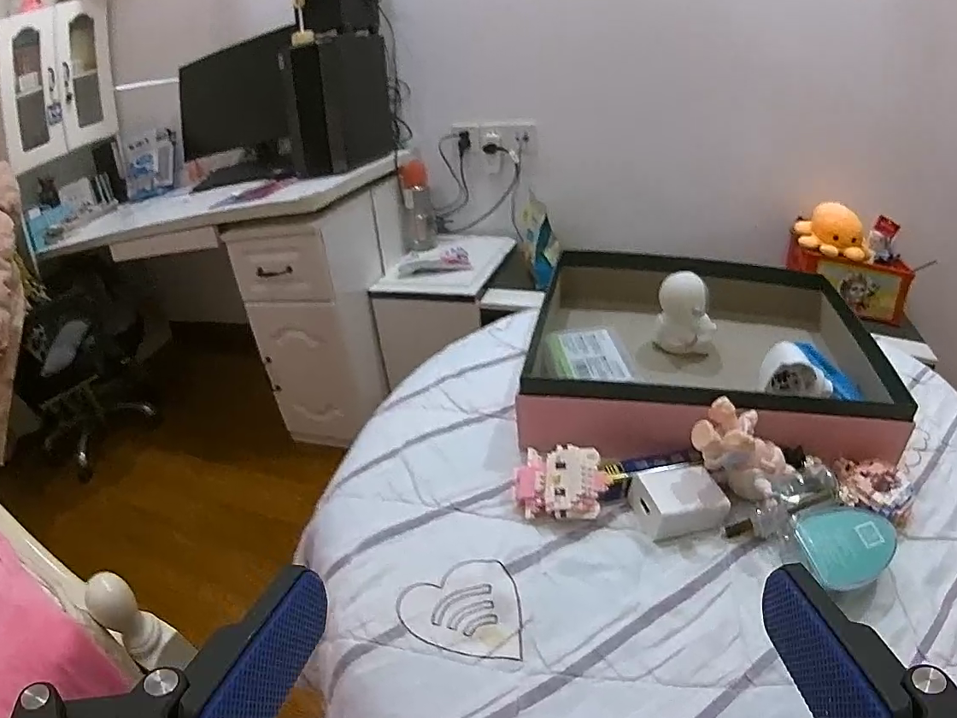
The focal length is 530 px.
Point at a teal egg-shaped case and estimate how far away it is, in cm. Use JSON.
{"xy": [844, 544], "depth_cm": 24.9}
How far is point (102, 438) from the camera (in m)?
1.47
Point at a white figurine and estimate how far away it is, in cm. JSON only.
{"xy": [684, 313], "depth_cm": 41.8}
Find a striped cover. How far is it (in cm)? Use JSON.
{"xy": [638, 674], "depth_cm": 22.6}
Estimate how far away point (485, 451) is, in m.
0.36
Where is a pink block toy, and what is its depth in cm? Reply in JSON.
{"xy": [560, 482], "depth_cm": 30.1}
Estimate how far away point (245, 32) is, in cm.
120.8
